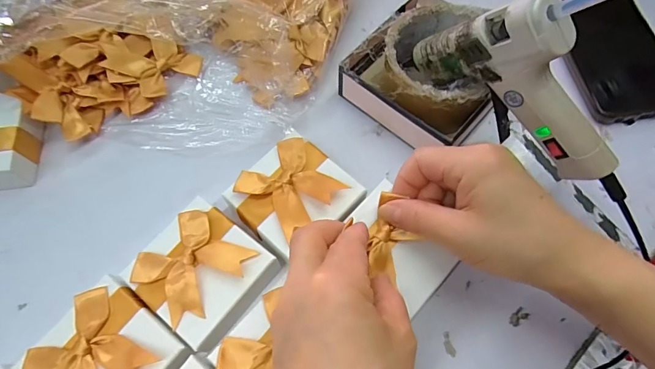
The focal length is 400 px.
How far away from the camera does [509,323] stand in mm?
257

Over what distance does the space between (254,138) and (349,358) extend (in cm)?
19.8

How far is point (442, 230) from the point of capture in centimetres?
22.0

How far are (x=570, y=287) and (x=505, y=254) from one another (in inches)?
1.38

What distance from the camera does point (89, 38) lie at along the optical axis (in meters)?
0.31

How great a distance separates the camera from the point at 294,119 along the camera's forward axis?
0.32 metres

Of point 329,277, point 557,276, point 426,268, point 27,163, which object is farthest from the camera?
point 27,163

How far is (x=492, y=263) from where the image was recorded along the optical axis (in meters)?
0.21

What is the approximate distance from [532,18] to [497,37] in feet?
0.10

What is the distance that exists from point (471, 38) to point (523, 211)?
0.352 ft

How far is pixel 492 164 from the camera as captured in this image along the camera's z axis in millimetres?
211

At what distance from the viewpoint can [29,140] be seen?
0.986 feet

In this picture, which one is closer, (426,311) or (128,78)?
(426,311)

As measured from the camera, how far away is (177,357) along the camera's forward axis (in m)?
0.23

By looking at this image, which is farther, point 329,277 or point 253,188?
point 253,188

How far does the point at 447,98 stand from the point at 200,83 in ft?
0.65

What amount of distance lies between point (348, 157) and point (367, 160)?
1.5 cm

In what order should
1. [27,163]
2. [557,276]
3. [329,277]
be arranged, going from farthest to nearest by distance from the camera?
[27,163], [557,276], [329,277]

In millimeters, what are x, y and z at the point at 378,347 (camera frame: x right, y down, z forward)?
(21, 67, 168)

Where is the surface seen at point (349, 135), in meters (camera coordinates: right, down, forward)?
(0.017, -0.038, 0.316)

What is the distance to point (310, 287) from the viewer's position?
6.94 inches

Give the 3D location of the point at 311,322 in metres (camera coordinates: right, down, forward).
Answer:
(-0.007, 0.058, 0.169)
